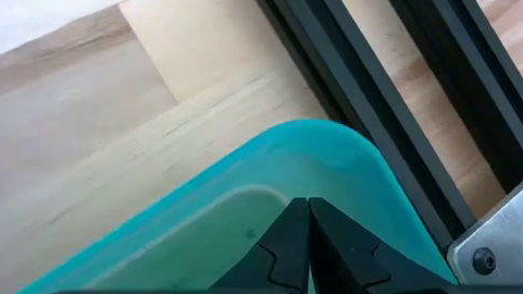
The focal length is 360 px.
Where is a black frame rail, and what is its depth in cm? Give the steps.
Pixel: (321, 35)
Edge pixels: (330, 113), (389, 76)
Size in the image = √((389 − 330)² + (113 − 76)²) = 70 px
Physical size ≈ 2.6 cm
Depth = focal length × physical size ÷ size in the image = 360 × 2.6 ÷ 70 = 13.4 cm
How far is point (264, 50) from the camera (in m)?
0.143
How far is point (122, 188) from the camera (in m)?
0.124
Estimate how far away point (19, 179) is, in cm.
11.7
